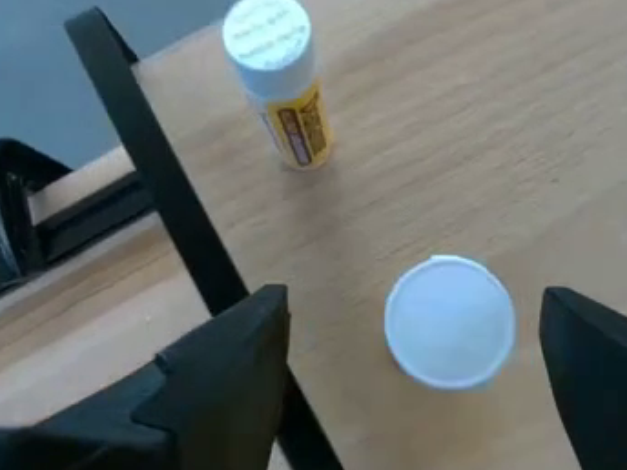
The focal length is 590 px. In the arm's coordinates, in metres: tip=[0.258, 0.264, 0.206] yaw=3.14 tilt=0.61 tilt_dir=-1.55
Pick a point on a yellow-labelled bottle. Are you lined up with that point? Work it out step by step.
Yellow-labelled bottle: at (277, 59)
Spot straight below the gripper: (425, 319)
Offset right in the image ≈ -0.029 m
Offset up in the image ≈ 0.051 m
Image right, in the arm's axes = (cos(yaw), sin(yaw)) = (cos(3.14), sin(3.14)) = (-1.000, 0.002)
Image up, in the arm's axes = (-sin(yaw), cos(yaw)) = (-0.002, -1.000)
Move = offset right · image right + offset up · image up = -0.029 · (-1.000, 0.002) + 0.051 · (-0.002, -1.000) = (0.029, -0.051) m
New position = tip + move = (0.258, 0.264) + (0.029, -0.051) = (0.287, 0.213) m
Length of the move = √(0.029² + (-0.051)²) = 0.059 m
Lined up (within 0.02 m)? 0.059 ≥ 0.02, so no
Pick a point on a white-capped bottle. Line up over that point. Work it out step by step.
White-capped bottle: at (451, 319)
Spot straight below the gripper: (425, 319)
Offset right in the image ≈ 0.005 m
Offset up in the image ≈ -0.001 m
Image right, in the arm's axes = (cos(yaw), sin(yaw)) = (cos(3.14), sin(3.14)) = (-1.000, 0.002)
Image up, in the arm's axes = (-sin(yaw), cos(yaw)) = (-0.002, -1.000)
Move = offset right · image right + offset up · image up = 0.005 · (-1.000, 0.002) + (-0.001) · (-0.002, -1.000) = (-0.005, 0.001) m
New position = tip + move = (0.258, 0.264) + (-0.005, 0.001) = (0.253, 0.265) m
Length of the move = √((-0.005)² + 0.001²) = 0.005 m
Lined up to begin with (within 0.02 m)? 0.005 < 0.02, so yes
